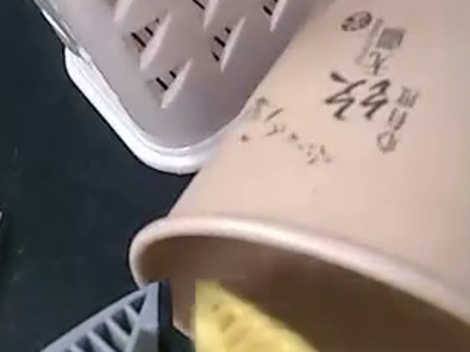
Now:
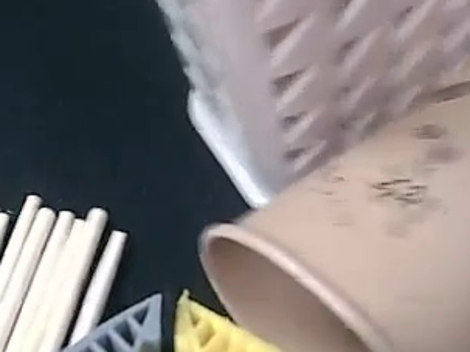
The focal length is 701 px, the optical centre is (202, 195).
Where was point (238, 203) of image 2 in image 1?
[123, 158]
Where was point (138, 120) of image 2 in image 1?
[10, 85]
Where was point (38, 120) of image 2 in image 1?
out of view
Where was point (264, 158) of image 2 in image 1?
[127, 91]
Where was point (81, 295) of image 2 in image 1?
out of view
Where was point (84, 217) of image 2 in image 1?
out of view
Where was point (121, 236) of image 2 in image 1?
out of view
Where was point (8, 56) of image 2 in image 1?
out of view
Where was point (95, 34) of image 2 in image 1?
out of view
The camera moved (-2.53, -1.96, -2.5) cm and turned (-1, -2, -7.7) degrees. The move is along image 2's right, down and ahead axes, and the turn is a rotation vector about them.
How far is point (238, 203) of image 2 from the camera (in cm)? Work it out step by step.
Same point in image 1: (123, 158)
Lens distortion: small
Without the rotation = (123, 158) rotated by (1, 2, 7.7) degrees = (154, 137)
Disparity in x = 154 - 238 = -84 px
Pixels from centre = 154 - 202 = -48 px
Depth = (focal length * move right - pixels from centre * move ahead) / disparity = (701 * (-2.53) - (-48) * (-2.5)) / (-84) = (-1773.53 - 120) / (-84) = -1893.53 / (-84) = 22.5 cm
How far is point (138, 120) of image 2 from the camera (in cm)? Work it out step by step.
Same point in image 1: (10, 85)
Lens distortion: small
Without the rotation = (10, 85) rotated by (1, 2, 7.7) degrees = (53, 50)
Disparity in x = 53 - 138 = -85 px
Pixels from centre = 53 - 202 = -149 px
Depth = (focal length * move right - pixels from centre * move ahead) / disparity = (701 * (-2.53) - (-149) * (-2.5)) / (-85) = (-1773.53 - 372.5) / (-85) = -2146.03 / (-85) = 25.2 cm
